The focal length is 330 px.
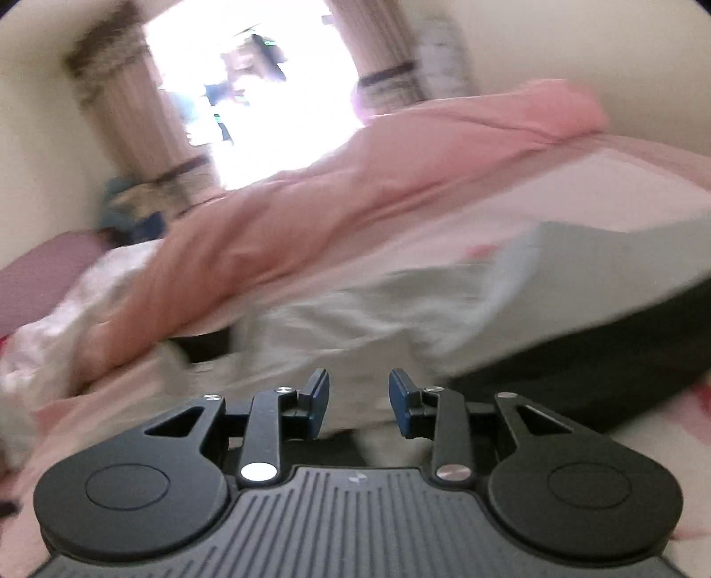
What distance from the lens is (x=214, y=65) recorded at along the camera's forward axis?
2.142 meters

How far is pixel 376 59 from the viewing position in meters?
1.868

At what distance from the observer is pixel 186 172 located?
1.893 meters

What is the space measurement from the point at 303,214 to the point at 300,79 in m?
2.582

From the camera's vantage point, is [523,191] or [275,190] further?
[275,190]

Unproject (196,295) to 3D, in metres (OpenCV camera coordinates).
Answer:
(-0.306, -0.010, 0.555)

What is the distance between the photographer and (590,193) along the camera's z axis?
34.8 centimetres

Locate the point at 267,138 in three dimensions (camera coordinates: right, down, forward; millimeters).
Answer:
(-870, -1477, 2669)

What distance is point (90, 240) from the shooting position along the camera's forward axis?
1526mm

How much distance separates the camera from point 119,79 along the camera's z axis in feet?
4.991

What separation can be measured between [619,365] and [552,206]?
278 millimetres

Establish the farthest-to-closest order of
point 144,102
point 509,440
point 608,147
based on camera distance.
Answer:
point 144,102 > point 608,147 > point 509,440

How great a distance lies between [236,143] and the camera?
104.82 inches

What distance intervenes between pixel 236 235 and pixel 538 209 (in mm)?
504

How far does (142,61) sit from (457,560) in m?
2.816

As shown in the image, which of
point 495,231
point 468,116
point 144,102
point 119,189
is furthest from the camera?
point 119,189

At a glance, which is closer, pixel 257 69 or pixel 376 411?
pixel 376 411

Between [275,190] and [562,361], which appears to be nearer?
[562,361]

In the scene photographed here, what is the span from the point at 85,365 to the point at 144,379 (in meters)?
0.295

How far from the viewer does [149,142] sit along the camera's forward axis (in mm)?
1770

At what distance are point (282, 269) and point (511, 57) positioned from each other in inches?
69.15

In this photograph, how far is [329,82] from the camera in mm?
2414

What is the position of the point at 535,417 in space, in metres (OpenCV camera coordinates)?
(0.047, 0.032, 0.077)
